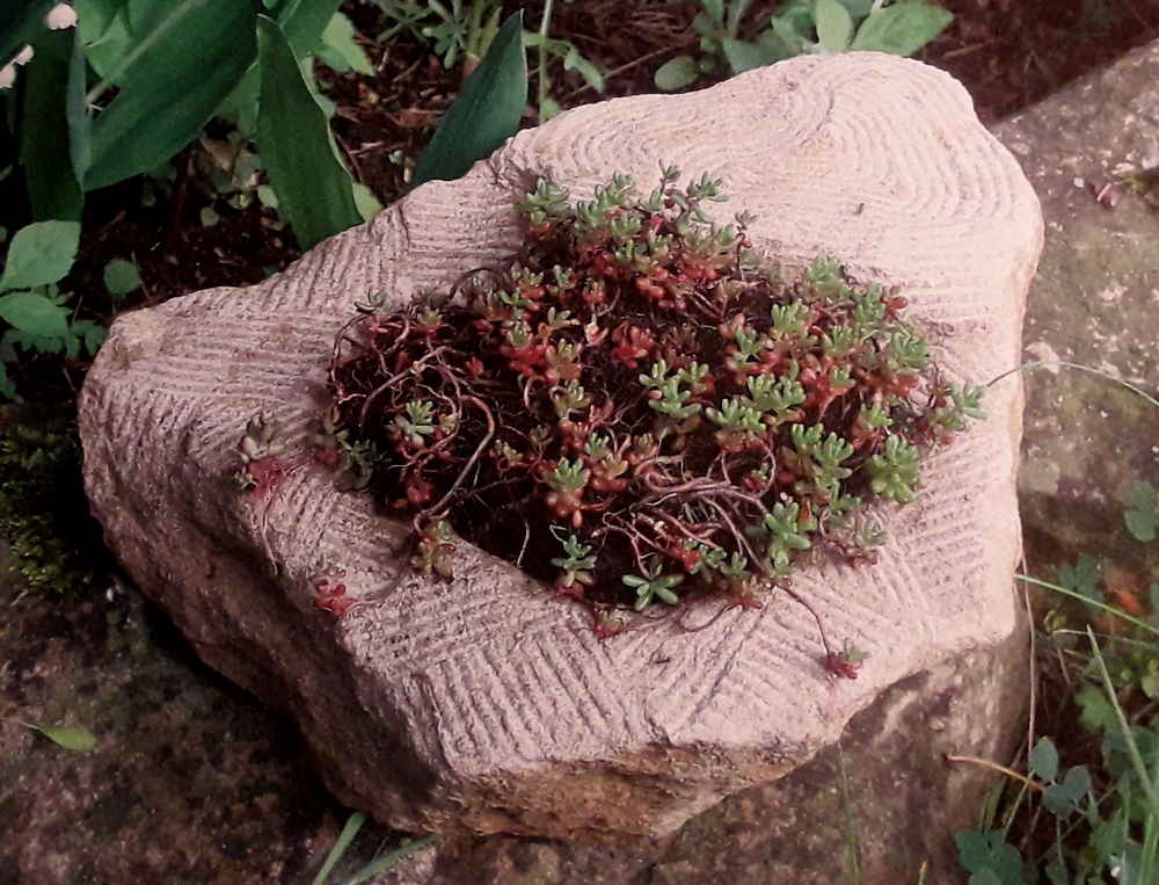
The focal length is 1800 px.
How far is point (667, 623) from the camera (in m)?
0.63
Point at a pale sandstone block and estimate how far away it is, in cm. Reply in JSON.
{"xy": [498, 638], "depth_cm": 63.0}
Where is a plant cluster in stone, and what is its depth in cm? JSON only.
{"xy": [641, 405], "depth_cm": 66.3}
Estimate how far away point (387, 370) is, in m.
0.66
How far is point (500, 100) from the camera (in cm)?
76.6
